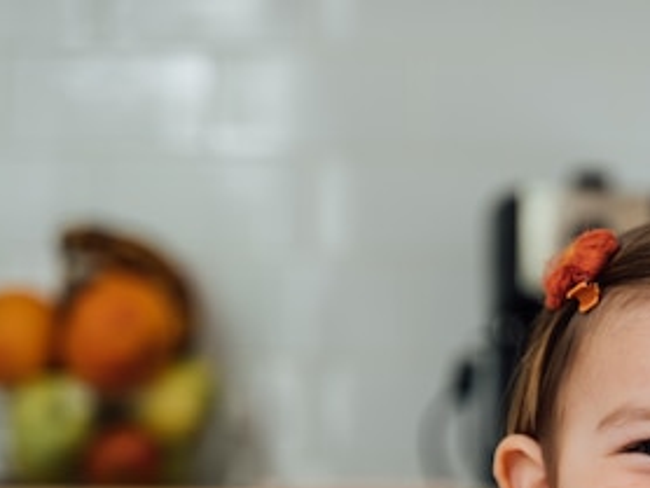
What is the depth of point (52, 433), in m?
2.287
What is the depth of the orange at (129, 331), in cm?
233.4
